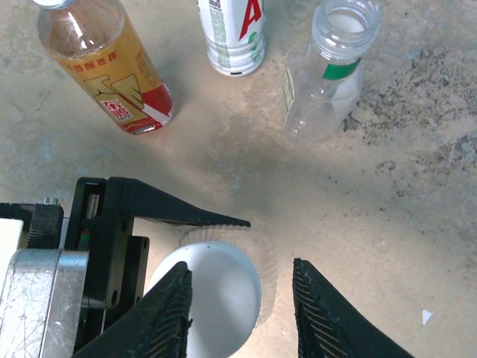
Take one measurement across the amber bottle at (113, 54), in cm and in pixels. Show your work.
Actual size ≈ 6.0 cm
Opposite edges: (72, 78), (140, 40)
Size in the image = sqrt((140 - 72)^2 + (78 - 40)^2) = 78 px
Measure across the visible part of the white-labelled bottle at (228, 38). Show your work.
Actual size ≈ 6.3 cm
Opposite edges: (205, 38), (264, 38)
Size in the image = 264 - 205 = 59 px
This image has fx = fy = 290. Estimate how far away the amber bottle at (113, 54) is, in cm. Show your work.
Depth = focal length * actual size / size in the image = 290 * 6.0 / 78 = 22.3 cm
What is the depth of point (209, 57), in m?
0.330
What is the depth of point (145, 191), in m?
0.166
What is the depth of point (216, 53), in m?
0.307
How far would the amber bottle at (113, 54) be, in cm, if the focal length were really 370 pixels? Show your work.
Depth = focal length * actual size / size in the image = 370 * 6.0 / 78 = 28.5 cm
